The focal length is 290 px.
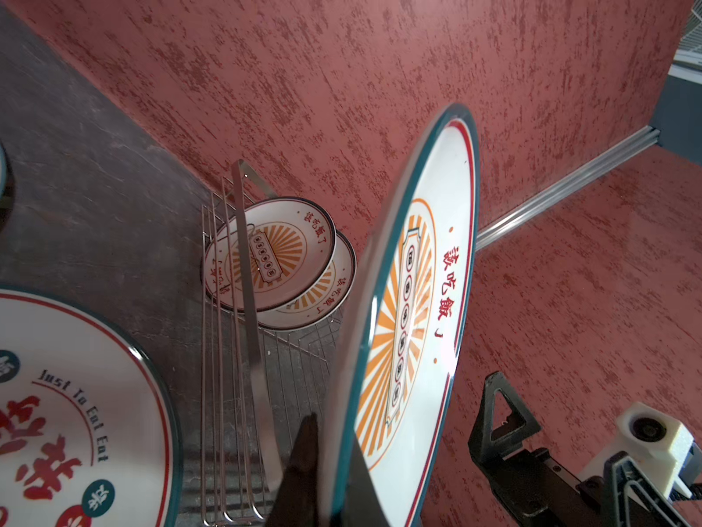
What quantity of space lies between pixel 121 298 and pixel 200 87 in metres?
0.345

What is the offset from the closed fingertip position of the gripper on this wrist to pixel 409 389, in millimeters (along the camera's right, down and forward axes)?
(45, 23, 95)

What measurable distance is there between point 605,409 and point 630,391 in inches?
2.31

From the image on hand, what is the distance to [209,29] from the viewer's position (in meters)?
0.404

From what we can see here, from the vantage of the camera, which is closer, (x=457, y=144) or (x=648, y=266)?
(x=457, y=144)

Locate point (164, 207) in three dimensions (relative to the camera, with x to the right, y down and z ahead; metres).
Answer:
(-0.259, -0.073, 0.387)

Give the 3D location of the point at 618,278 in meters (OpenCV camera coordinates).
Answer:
(0.624, 0.033, 0.756)

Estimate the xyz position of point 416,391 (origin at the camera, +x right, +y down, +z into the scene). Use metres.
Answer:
(0.042, 0.078, 0.200)

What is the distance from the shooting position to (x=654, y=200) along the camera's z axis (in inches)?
31.54

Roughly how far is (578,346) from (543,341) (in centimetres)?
6.5

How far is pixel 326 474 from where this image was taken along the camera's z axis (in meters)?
0.065

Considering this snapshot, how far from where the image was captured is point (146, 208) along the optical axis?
0.355m

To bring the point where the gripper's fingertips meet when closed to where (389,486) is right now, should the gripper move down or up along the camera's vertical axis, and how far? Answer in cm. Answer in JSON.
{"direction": "down", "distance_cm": 6.2}

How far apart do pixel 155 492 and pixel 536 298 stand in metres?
0.870

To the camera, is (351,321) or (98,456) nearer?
(351,321)

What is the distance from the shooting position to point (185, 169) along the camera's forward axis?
48.7cm

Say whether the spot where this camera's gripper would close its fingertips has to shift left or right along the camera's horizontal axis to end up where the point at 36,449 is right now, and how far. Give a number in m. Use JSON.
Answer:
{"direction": "left", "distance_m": 0.175}

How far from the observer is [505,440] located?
286mm

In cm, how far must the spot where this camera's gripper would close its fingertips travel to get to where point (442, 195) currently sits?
12.5

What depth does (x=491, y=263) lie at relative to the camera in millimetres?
907

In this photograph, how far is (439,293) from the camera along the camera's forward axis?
206mm

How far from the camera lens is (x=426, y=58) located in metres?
0.530

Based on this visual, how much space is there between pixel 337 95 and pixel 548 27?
400 mm

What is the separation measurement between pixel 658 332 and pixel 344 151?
0.744 m

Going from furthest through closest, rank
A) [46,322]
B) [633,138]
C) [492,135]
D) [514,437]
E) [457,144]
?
[633,138] > [492,135] > [514,437] > [46,322] > [457,144]

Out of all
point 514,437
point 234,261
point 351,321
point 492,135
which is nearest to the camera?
point 351,321

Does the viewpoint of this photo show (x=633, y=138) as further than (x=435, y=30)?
Yes
